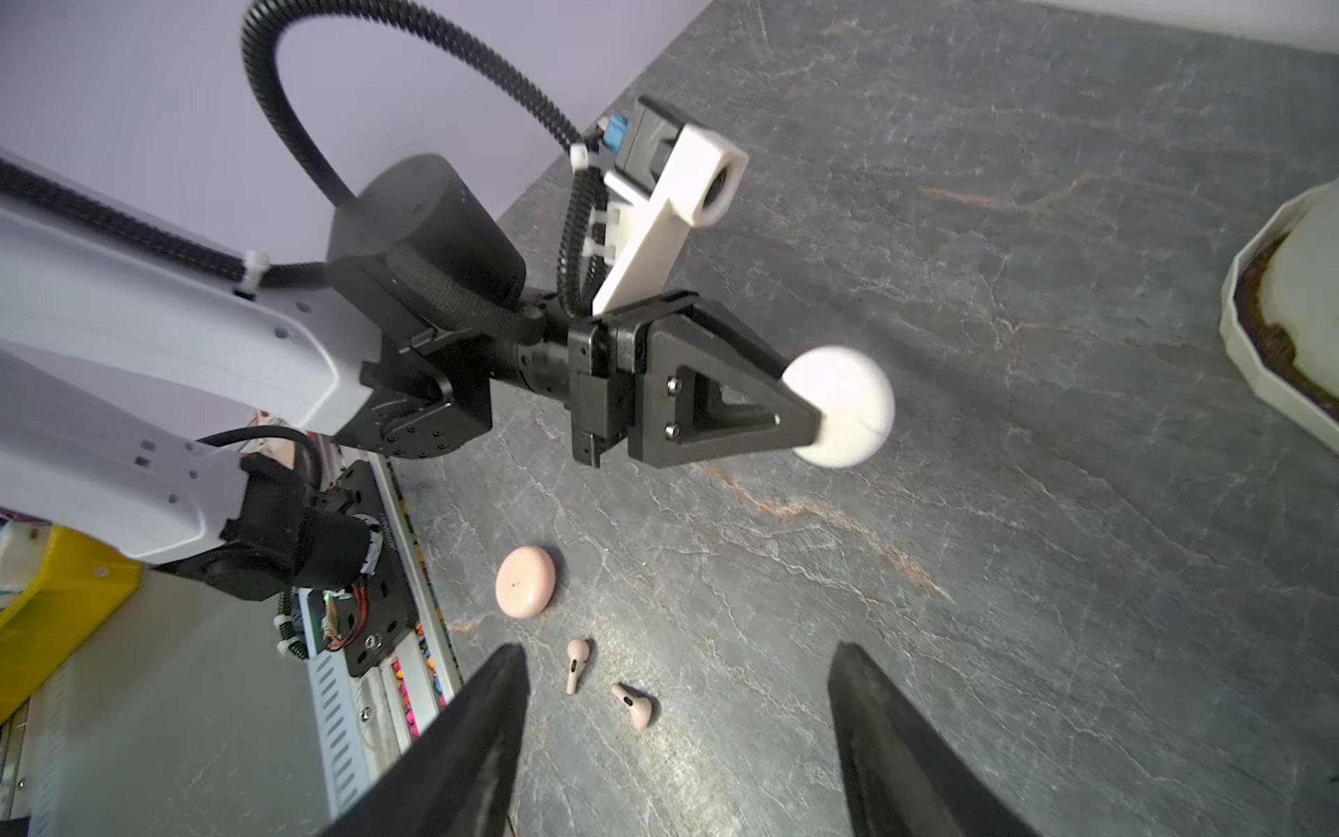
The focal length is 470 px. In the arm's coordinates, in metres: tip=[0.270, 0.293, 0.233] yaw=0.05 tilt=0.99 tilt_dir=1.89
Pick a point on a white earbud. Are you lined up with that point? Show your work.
White earbud: pixel (579, 649)
Spot straight below the gripper: (813, 671)
Error right in the picture ≈ -0.157 m
Error up in the picture ≈ 0.010 m
Picture right, in the arm's axes = (cos(yaw), sin(yaw)) = (cos(0.05), sin(0.05)) = (0.999, 0.050)
Picture up, in the arm's axes = (-sin(yaw), cos(yaw)) = (-0.050, 0.999)
Move = error right * picture right + error up * picture up = -0.157 * (0.999, 0.050) + 0.010 * (-0.050, 0.999) = (-0.157, 0.002) m
New position = tip + move = (0.270, 0.293) + (-0.157, 0.002) = (0.113, 0.295) m
Distance to move = sqrt((-0.157)^2 + 0.002^2) = 0.157 m
Lined up (within 0.02 m)? 0.157 >= 0.02, so no
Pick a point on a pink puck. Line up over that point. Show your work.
Pink puck: pixel (527, 568)
Spot straight below the gripper: (813, 671)
Error right in the picture ≈ -0.201 m
Error up in the picture ≈ 0.062 m
Picture right, in the arm's axes = (cos(yaw), sin(yaw)) = (cos(0.05), sin(0.05)) = (0.999, 0.050)
Picture up, in the arm's axes = (-sin(yaw), cos(yaw)) = (-0.050, 0.999)
Move = error right * picture right + error up * picture up = -0.201 * (0.999, 0.050) + 0.062 * (-0.050, 0.999) = (-0.204, 0.052) m
New position = tip + move = (0.270, 0.293) + (-0.204, 0.052) = (0.066, 0.345) m
Distance to move = sqrt((-0.204)^2 + 0.052^2) = 0.211 m
Lined up before the move (within 0.02 m)? 0.211 >= 0.02, so no
